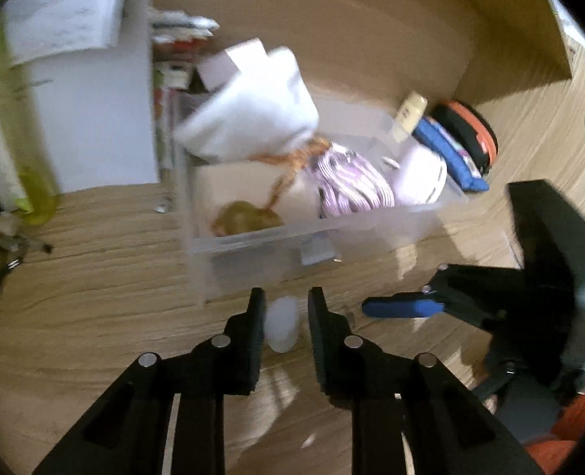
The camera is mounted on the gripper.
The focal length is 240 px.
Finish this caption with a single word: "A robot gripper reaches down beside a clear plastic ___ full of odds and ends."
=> Bin
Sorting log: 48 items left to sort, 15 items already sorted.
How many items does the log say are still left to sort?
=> The log says 48 items are still left to sort.
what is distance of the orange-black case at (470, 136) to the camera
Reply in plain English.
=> The orange-black case at (470, 136) has a depth from the camera of 12.6 inches.
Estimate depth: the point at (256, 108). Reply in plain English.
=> The z-distance from the camera to the point at (256, 108) is 5.2 inches.
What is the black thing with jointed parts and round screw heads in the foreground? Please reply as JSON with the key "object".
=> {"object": "robot gripper"}
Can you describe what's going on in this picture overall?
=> A black robotic gripper is poised over a wooden surface, with a small whitish object at its fingertips. Behind it sits a see-through container holding a mix of items, including something white and crumpled and a purple-and-white striped bundle. A few other things, such as a black item with an orange stripe, are gathered at the far right.
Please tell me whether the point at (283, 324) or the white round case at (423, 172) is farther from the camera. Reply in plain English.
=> Depth comparison of the point at (283, 324) and the white round case at (423, 172): the farther is the white round case.
